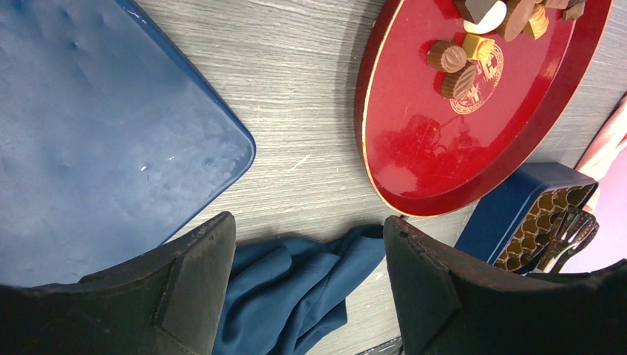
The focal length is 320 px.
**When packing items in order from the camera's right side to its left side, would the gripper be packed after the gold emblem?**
yes

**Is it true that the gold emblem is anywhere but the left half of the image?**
yes

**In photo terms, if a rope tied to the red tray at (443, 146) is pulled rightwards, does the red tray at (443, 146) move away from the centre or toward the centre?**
away from the centre

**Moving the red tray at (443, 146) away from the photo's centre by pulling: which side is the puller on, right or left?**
right

